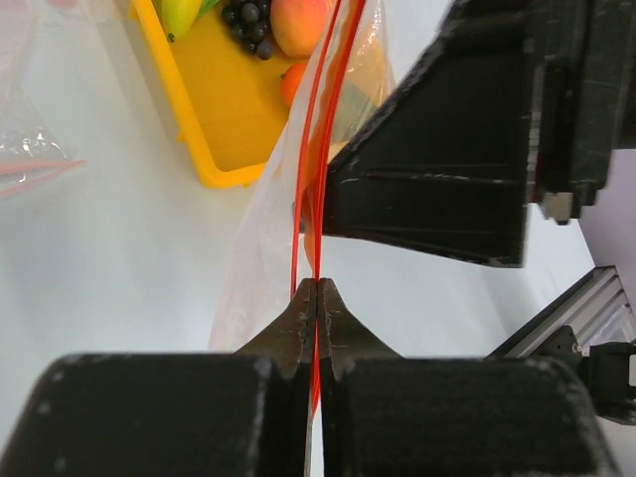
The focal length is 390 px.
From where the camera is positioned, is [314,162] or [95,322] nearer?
[314,162]

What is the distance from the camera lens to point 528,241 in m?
0.607

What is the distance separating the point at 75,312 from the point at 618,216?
2.748 ft

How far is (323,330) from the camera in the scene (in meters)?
0.095

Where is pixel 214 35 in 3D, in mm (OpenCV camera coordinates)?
(-111, -211, 411)

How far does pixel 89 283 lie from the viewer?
31.1cm

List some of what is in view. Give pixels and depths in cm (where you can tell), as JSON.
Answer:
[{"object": "yellow tray", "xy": [230, 119], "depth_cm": 40.0}, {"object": "zip-top bag", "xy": [261, 267]}, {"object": "banana", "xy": [179, 11]}]

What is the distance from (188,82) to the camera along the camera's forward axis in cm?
38.7

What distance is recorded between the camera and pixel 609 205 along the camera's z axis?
0.699 meters

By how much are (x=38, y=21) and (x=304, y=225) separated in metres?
0.355

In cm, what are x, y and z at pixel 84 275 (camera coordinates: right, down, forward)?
(-18.8, 3.3, 31.0)

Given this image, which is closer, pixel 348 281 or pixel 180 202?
pixel 180 202

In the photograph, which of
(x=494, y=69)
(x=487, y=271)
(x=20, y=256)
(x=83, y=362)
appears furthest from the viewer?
(x=487, y=271)

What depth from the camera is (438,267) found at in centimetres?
50.1

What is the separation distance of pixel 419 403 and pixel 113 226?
13.74 inches

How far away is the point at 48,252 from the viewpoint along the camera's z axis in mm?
301

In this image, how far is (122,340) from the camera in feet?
1.029

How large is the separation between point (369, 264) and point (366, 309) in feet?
0.169
